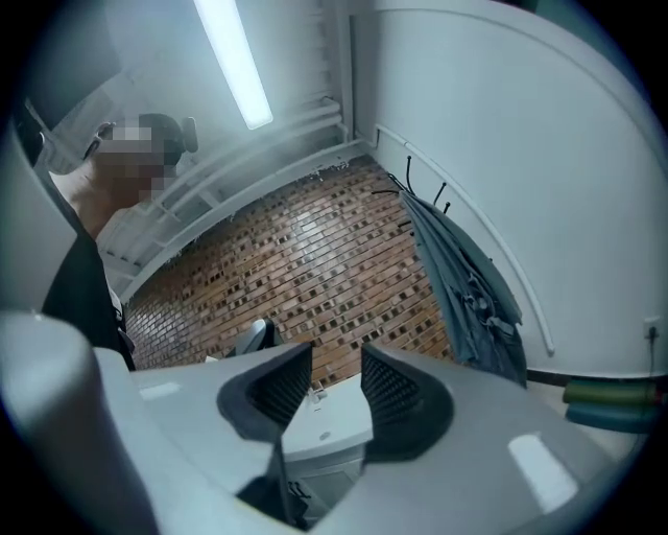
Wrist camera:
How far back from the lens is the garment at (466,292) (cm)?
About 46.1 cm.

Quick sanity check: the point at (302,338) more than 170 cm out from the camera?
No.

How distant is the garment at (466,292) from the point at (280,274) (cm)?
About 110.0 cm.

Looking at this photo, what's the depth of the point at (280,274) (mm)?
About 1133 mm.

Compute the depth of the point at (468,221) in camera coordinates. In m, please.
About 0.838 m.

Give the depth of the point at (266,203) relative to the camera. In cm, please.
About 138.1 cm.

